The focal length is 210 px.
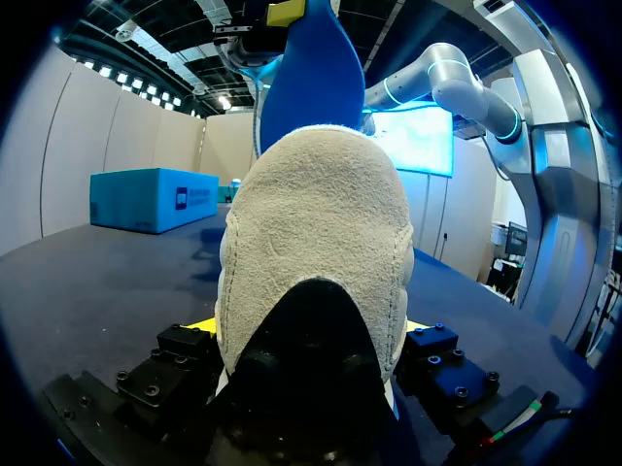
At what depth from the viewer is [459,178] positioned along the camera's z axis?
1.911 meters

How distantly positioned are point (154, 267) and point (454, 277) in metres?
0.495

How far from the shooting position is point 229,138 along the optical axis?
2323 millimetres

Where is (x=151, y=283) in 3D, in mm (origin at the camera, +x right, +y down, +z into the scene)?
(-173, 51, 172)

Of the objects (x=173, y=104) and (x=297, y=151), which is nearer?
(x=297, y=151)

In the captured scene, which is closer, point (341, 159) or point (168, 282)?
point (341, 159)

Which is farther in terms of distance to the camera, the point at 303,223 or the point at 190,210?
the point at 190,210

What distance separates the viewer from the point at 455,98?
283 millimetres

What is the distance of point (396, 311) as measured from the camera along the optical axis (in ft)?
0.212

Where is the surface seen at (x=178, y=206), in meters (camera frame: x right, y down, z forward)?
(-0.319, -0.077, 0.425)

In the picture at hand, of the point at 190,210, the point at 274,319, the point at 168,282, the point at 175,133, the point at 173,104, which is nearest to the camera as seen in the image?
the point at 274,319

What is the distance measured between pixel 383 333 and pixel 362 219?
0.040 m

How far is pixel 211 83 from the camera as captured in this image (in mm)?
4203

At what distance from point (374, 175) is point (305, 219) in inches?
1.22

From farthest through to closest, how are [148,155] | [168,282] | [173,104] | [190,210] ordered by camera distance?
[173,104] → [148,155] → [190,210] → [168,282]

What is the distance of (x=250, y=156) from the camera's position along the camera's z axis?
7.606 feet

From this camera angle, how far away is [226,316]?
0.215 feet

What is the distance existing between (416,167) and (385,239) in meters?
1.673

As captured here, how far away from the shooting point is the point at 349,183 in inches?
2.74

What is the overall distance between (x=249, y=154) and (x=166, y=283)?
245.7 centimetres

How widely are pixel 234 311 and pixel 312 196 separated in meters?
0.048

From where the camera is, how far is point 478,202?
1881 millimetres

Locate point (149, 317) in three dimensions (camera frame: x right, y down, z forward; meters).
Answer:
(-0.133, 0.067, 0.122)
